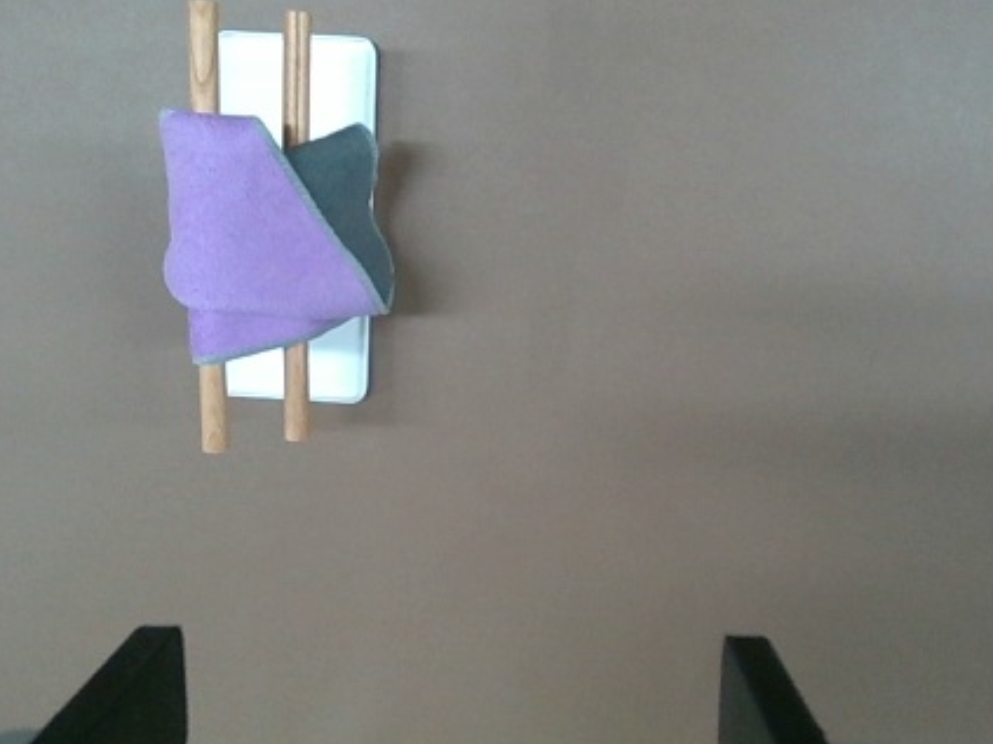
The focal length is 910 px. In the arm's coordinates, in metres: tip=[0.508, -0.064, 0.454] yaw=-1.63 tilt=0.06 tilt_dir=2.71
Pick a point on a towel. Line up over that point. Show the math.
Towel: pixel (278, 256)
Going straight down, the gripper lands at: (513, 330)
Offset right in the image ≈ -0.123 m
Offset up in the image ≈ 0.059 m
Image right, in the arm's axes = (cos(yaw), sin(yaw)) = (cos(-1.63), sin(-1.63)) = (-0.059, -0.998)
Image up, in the arm's axes = (-sin(yaw), cos(yaw)) = (0.998, -0.059)
Move = offset right * image right + offset up * image up = -0.123 * (-0.059, -0.998) + 0.059 * (0.998, -0.059) = (0.066, 0.119) m
New position = tip + move = (0.508, -0.064) + (0.066, 0.119) = (0.574, 0.055) m
Length of the move = sqrt(0.066^2 + 0.119^2) = 0.136 m
Already lined up (within 0.02 m)? 0.136 >= 0.02, so no
